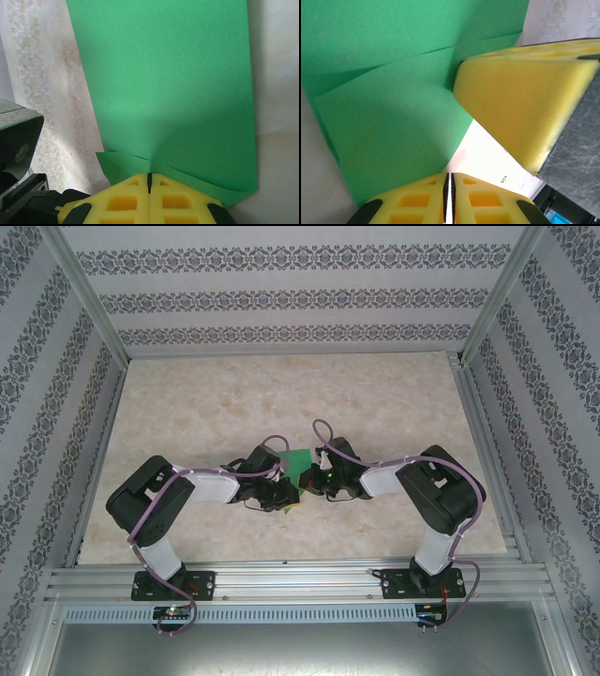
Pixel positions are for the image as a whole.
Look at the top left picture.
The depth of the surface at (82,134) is 6.5 in.
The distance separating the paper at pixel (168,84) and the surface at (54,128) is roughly 8.2 in.
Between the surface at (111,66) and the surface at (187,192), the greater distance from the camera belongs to the surface at (111,66).
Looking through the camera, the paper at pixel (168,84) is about 3.0 in away.
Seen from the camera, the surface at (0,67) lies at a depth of 20.2 in.
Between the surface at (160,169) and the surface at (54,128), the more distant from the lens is the surface at (54,128).
